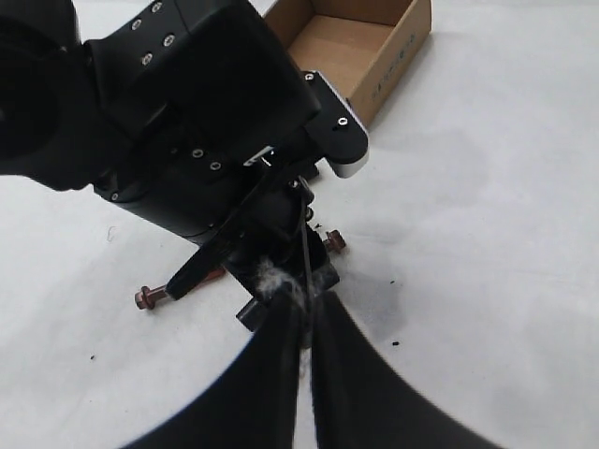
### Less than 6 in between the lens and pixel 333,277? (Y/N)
N

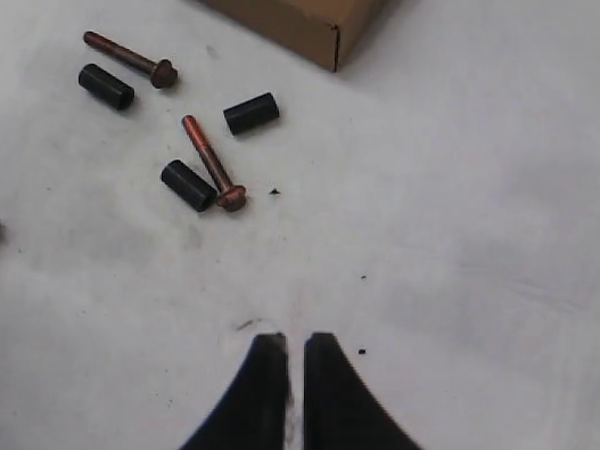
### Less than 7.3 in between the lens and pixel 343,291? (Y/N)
N

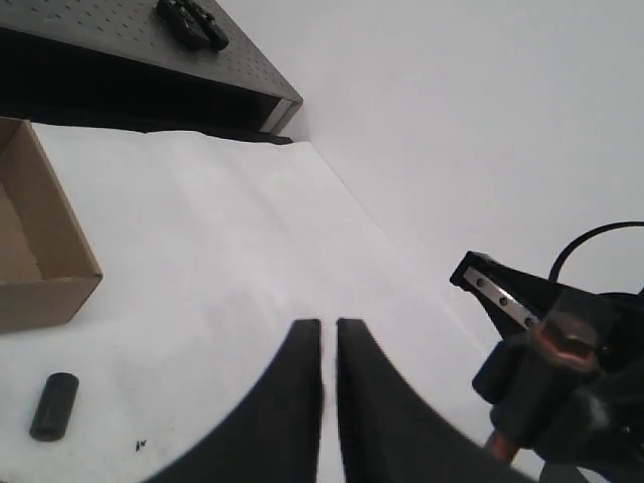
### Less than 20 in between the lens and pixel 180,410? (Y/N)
Y

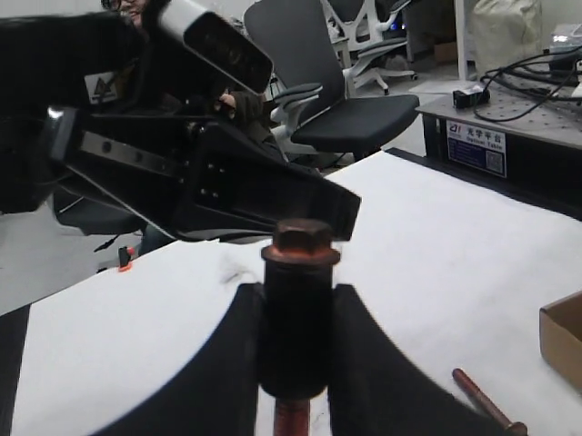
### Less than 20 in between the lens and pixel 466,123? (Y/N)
N

